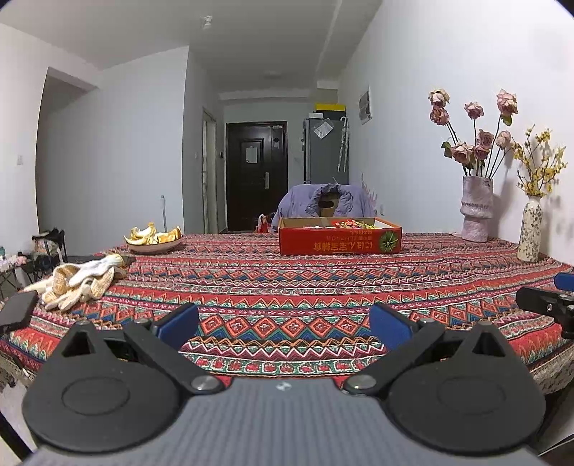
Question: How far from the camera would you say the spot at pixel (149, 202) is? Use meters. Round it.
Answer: 2.90 meters

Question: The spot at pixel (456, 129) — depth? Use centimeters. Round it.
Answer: 104 centimeters

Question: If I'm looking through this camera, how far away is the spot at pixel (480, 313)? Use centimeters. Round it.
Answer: 32 centimeters

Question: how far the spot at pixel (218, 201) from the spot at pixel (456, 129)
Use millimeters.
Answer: 4253 millimeters

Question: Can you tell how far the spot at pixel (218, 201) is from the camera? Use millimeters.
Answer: 4765 millimeters

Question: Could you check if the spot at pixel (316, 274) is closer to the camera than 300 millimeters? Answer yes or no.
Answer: no

